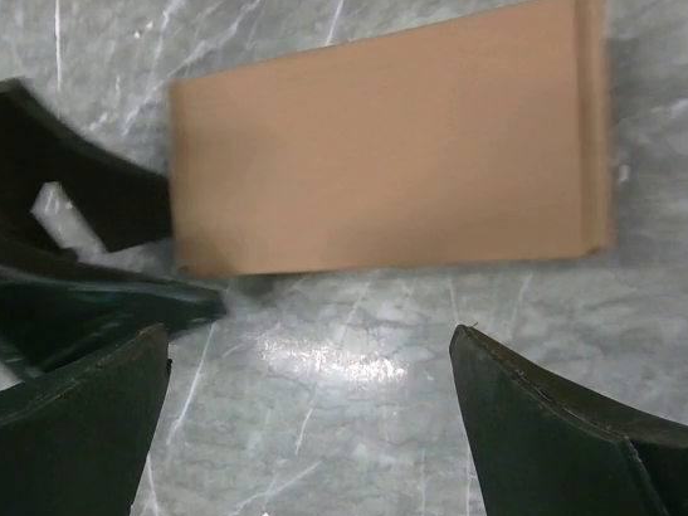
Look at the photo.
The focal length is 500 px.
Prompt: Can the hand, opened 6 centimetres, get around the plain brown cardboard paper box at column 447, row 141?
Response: Nope.

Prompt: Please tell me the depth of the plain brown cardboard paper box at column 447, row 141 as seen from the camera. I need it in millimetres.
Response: Approx. 182 millimetres.

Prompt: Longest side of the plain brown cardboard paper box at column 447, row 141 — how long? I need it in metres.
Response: Approx. 0.178 metres.

